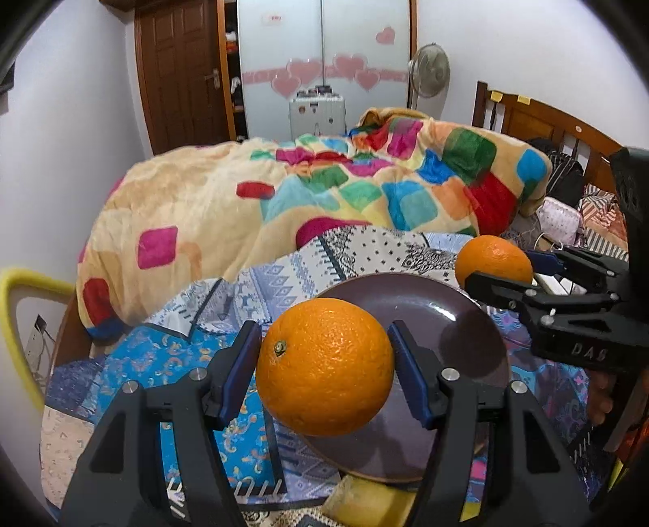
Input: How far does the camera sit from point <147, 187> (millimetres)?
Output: 456
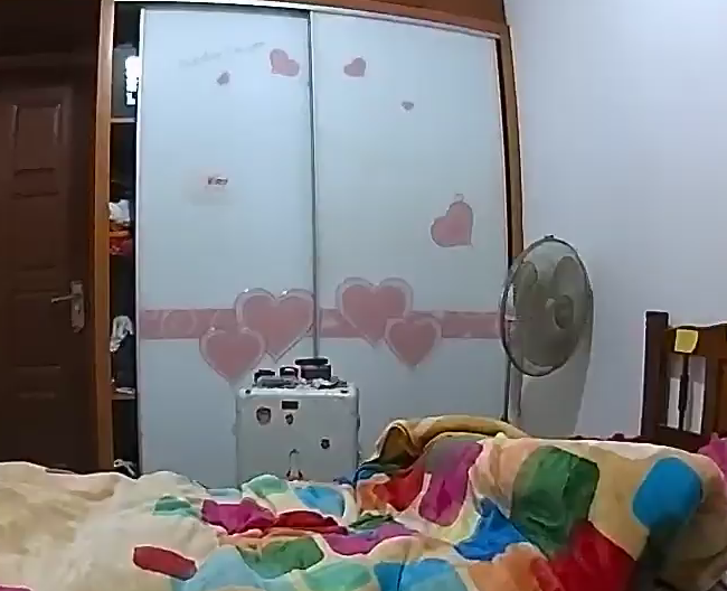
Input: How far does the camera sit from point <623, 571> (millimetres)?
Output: 757
